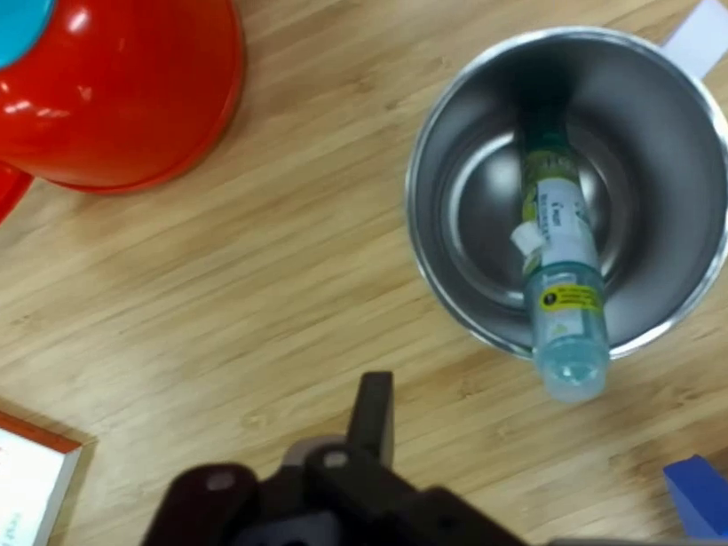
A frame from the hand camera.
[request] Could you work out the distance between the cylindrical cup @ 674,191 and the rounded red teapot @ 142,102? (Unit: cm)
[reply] about 17.2cm
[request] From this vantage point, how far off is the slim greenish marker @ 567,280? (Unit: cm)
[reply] about 16.4cm
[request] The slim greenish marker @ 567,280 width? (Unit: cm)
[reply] about 2.0cm
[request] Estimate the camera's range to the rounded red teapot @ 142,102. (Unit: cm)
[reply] about 20.9cm
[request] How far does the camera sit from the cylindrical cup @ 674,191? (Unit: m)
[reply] about 0.205m
